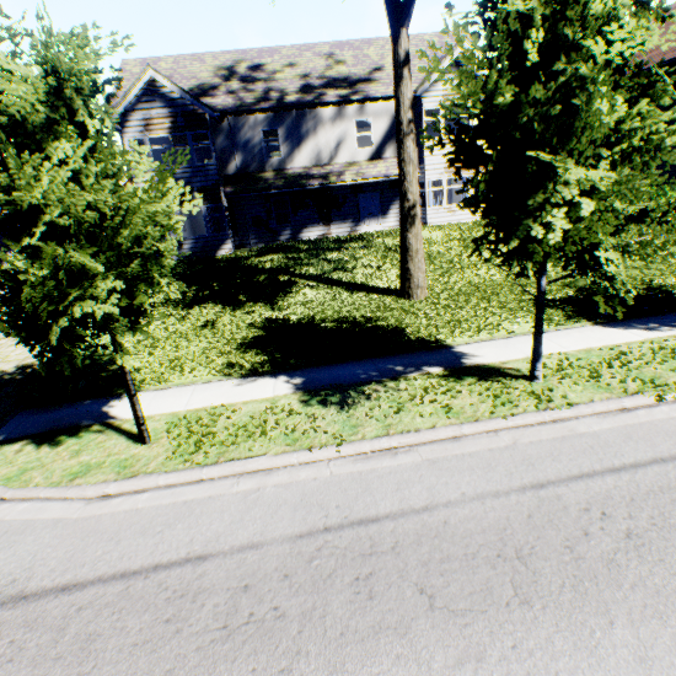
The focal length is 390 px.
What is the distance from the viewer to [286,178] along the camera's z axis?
20.5m

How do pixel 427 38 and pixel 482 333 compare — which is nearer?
pixel 482 333

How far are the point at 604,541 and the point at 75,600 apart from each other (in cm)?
560

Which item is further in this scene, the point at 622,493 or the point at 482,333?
the point at 482,333

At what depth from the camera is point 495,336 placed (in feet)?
31.3

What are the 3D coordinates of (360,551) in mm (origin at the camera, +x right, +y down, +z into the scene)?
(253, 2340, 4467)

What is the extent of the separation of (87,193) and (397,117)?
8889 mm

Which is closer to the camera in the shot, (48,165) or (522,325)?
(48,165)

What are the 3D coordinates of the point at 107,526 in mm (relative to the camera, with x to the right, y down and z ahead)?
(-3006, 2445, 5243)

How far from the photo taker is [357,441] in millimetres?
6174

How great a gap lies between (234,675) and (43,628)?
212cm

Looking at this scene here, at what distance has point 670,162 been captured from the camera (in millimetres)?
5946

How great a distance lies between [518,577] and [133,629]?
12.4ft

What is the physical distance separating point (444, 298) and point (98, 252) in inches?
373

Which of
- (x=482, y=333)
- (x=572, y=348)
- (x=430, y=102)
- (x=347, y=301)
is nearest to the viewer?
(x=572, y=348)

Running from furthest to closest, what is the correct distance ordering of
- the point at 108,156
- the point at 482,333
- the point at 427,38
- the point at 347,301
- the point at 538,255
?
the point at 427,38
the point at 347,301
the point at 482,333
the point at 538,255
the point at 108,156

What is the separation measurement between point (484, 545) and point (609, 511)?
153cm

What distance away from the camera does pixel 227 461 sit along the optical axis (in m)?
6.07

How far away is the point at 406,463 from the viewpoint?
5.75 m

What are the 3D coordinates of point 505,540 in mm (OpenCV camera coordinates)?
(1823, 2180, 4394)

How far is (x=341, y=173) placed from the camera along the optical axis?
20712mm

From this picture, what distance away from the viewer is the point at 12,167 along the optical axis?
167 inches

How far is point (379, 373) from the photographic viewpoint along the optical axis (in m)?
8.37
